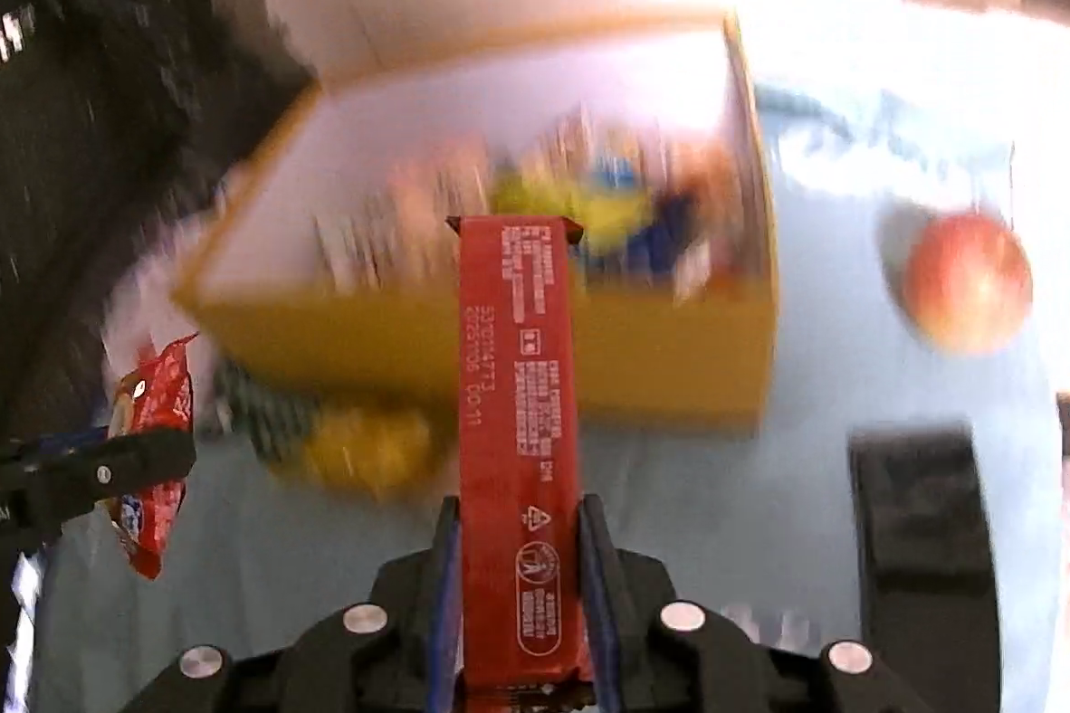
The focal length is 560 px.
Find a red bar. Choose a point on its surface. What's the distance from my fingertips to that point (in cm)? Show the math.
Where the fingertips would meet: at (528, 527), depth ≈ 12.9 cm
Red bar: at (519, 415), depth ≈ 11.2 cm
Ahead = object depth - fingertip depth = 11.2 - 12.9 = -1.7 cm
Right of the fingertips ≈ -0.2 cm
Down from the fingertips ≈ -2.8 cm
Total distance = √(ahead² + right² + down²) = √((-1.7)² + (-0.2)² + (-2.8)²) = 3.3 cm
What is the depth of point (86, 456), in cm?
12.8
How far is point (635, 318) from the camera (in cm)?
20.3
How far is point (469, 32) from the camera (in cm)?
42.8
